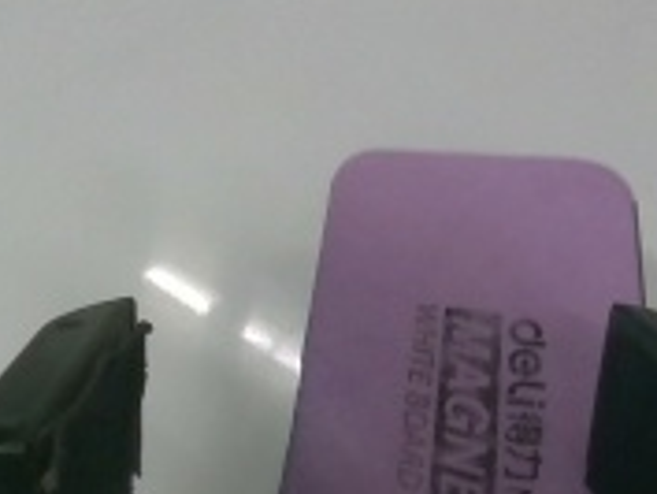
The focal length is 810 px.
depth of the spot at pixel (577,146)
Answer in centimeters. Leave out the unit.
18.2

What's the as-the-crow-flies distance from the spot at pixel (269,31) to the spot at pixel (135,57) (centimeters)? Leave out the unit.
3.5

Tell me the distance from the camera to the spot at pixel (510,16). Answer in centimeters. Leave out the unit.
20.8

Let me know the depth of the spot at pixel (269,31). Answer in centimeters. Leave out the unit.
21.0

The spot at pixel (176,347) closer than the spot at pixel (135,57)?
Yes.

